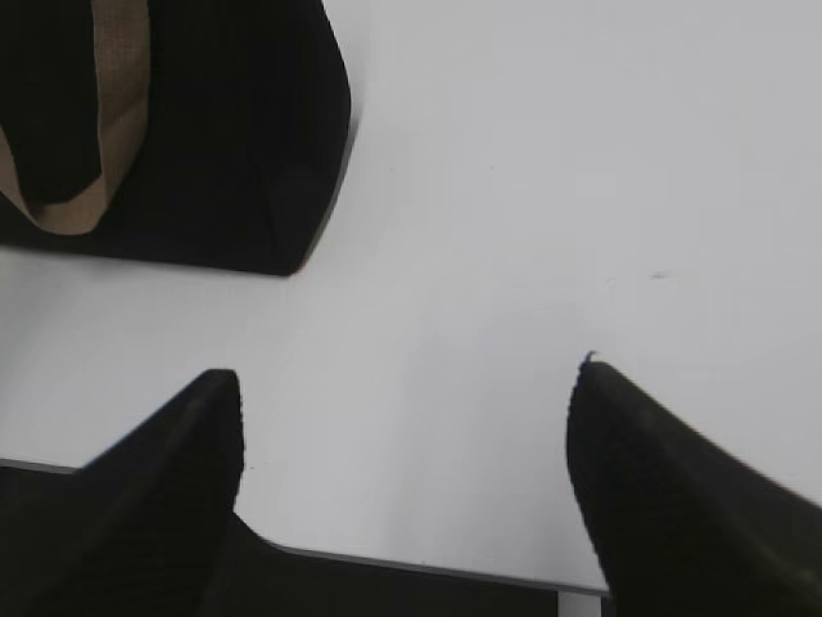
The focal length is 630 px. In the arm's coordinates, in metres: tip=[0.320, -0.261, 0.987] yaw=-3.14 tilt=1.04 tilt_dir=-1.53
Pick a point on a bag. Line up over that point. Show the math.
Bag: at (193, 127)
Spot straight below the gripper: (426, 607)
Error right in the image ≈ -0.116 m
Error up in the image ≈ 0.214 m
Image right, in the arm's axes = (cos(yaw), sin(yaw)) = (cos(-3.14), sin(-3.14)) = (-1.000, -0.002)
Image up, in the arm's axes = (-sin(yaw), cos(yaw)) = (0.002, -1.000)
Move = error right · image right + error up · image up = -0.116 · (-1.000, -0.002) + 0.214 · (0.002, -1.000) = (0.116, -0.214) m
New position = tip + move = (0.320, -0.261) + (0.116, -0.214) = (0.436, -0.475) m
Length of the move = √(0.116² + (-0.214)²) = 0.243 m
Lined up before the move (within 0.02 m)? 0.243 ≥ 0.02, so no
